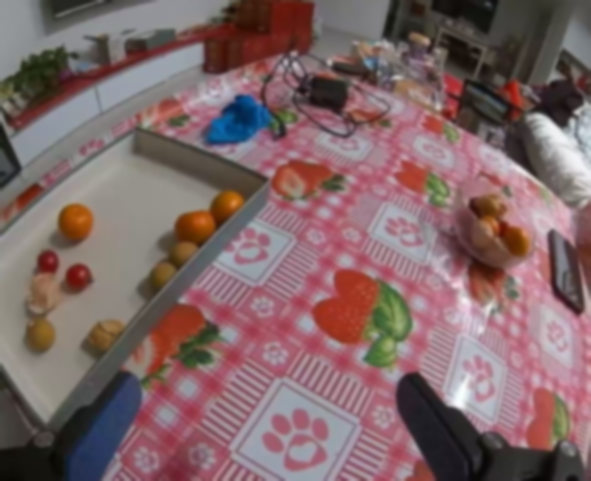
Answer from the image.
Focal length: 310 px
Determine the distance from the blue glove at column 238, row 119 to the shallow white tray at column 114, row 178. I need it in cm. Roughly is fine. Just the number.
20
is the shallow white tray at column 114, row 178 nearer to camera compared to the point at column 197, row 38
Yes.
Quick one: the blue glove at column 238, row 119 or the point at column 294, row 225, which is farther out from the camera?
blue glove at column 238, row 119
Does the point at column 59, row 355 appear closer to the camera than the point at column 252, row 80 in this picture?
Yes.
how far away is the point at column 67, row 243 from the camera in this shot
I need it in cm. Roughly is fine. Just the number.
25
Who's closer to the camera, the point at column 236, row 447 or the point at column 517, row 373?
point at column 236, row 447
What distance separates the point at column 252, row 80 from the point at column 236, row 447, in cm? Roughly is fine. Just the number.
59
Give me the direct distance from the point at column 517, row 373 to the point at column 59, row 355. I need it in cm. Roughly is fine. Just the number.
43
